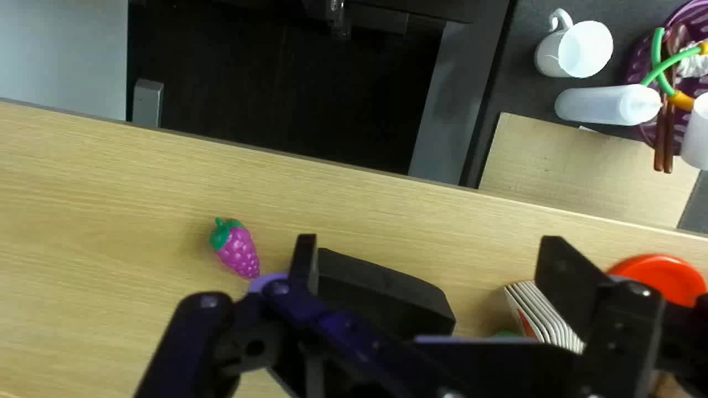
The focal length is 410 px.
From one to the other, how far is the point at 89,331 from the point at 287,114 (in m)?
0.849

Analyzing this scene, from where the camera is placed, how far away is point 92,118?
43.3 cm

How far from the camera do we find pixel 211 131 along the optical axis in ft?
4.125

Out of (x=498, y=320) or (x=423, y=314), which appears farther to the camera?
(x=498, y=320)

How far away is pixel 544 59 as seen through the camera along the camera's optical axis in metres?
0.601

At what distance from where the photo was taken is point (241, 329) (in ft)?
0.360

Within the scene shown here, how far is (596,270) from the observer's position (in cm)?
12.8

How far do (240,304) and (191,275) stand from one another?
41.3 cm

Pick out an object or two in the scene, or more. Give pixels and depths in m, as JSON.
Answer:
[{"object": "grapes", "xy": [239, 251], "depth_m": 0.436}]

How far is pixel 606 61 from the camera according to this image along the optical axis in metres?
0.622

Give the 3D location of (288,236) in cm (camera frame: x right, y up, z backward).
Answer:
(-7.6, -4.2, -47.5)

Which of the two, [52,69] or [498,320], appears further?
[52,69]

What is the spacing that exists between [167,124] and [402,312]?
109.2 centimetres

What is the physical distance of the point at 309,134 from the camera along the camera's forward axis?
125.2cm

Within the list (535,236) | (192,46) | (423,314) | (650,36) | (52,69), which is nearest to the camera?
(423,314)

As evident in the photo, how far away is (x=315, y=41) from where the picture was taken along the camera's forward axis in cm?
115.8

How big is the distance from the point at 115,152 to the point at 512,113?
56.8 centimetres

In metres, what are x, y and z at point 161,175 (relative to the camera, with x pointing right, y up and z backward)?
(-0.212, 0.028, -0.449)
